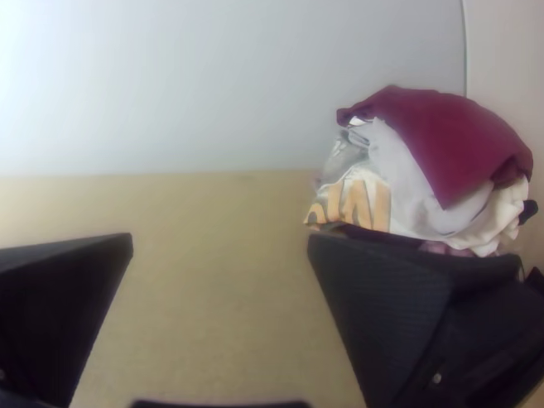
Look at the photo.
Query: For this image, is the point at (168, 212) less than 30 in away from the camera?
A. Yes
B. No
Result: A. Yes
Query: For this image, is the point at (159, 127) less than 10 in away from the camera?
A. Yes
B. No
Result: B. No
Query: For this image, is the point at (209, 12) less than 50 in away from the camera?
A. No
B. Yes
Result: B. Yes
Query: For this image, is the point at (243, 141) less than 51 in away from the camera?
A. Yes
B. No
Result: A. Yes
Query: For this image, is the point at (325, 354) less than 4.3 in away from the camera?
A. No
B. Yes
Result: A. No
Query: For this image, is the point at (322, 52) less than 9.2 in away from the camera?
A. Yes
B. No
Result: B. No
